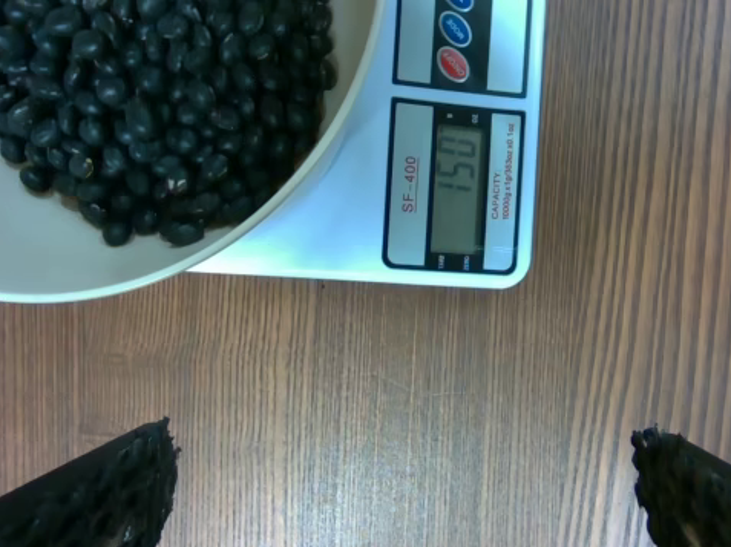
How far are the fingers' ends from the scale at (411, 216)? 11.9 cm
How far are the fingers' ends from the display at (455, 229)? 12.0 cm
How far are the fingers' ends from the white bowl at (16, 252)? 13.4 cm
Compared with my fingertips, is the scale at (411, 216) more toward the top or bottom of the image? top
